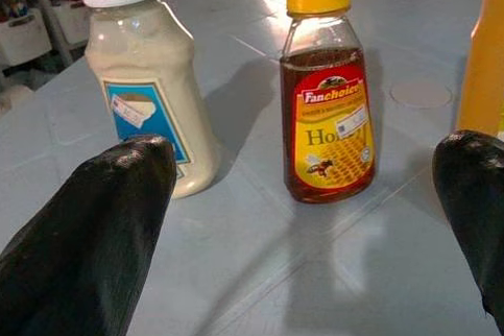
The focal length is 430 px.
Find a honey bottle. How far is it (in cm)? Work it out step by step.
Position in the image: (329, 118)
Edges: (283, 49), (361, 46)
Span in pixels = sqrt((361 - 283)^2 + (49 - 46)^2) = 78 px
True span ≈ 4.1 cm
Depth = focal length * true span / span in pixels = 430 * 4.1 / 78 = 22.6 cm
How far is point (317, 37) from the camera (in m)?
0.213
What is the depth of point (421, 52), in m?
0.429
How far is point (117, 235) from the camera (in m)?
0.071
